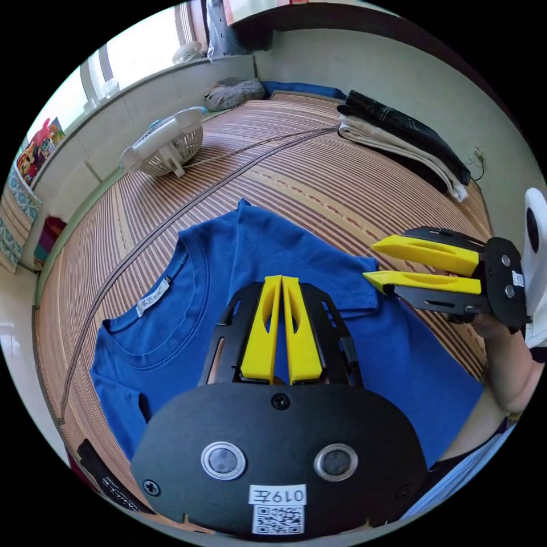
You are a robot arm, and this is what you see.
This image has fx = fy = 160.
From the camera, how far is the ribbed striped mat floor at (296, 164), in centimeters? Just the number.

38.8

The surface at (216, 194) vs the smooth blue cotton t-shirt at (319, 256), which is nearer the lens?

smooth blue cotton t-shirt at (319, 256)

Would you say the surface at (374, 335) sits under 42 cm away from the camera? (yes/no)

yes

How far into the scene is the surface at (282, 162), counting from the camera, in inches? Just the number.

15.7

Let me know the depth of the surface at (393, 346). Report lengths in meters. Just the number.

0.204

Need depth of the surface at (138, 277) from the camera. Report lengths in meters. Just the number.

0.286

